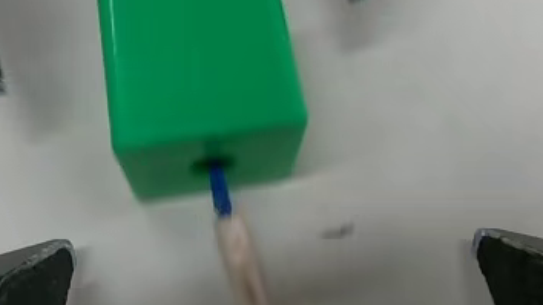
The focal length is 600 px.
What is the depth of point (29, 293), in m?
0.081
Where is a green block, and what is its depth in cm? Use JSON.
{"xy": [203, 80], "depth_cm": 9.0}
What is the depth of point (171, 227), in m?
0.111
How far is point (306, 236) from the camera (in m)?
0.109
